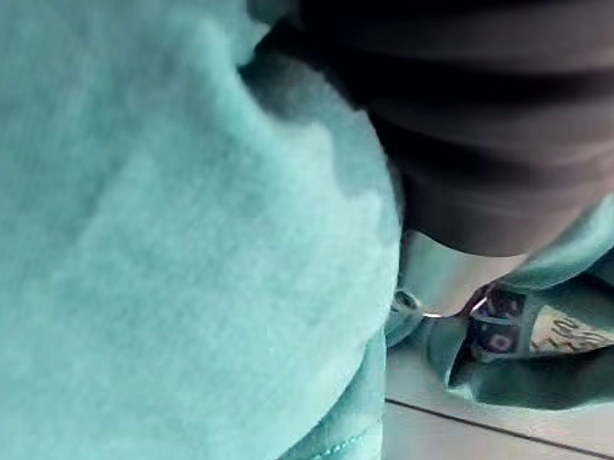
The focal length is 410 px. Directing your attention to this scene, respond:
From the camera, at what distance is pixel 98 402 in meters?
0.060

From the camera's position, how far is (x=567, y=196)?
0.074m

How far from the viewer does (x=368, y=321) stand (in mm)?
78

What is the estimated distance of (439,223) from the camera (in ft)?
0.258

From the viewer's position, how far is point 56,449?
6.0 centimetres

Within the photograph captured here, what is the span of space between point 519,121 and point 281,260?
4.0cm

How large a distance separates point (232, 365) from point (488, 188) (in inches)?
2.04

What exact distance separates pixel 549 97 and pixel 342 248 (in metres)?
0.037

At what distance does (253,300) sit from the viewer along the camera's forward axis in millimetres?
65

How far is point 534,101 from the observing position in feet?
0.191

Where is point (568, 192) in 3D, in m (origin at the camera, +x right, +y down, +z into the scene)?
(0.044, -0.006, 0.073)

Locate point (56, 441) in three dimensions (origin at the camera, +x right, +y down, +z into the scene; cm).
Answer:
(-3.7, 3.1, 5.9)

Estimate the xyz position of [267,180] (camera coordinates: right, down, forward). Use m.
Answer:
(-0.006, -0.007, 0.058)

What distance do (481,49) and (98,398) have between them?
0.073m

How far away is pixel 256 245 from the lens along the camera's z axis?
0.203 feet

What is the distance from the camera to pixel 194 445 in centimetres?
7.0

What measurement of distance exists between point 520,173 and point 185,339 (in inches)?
2.35
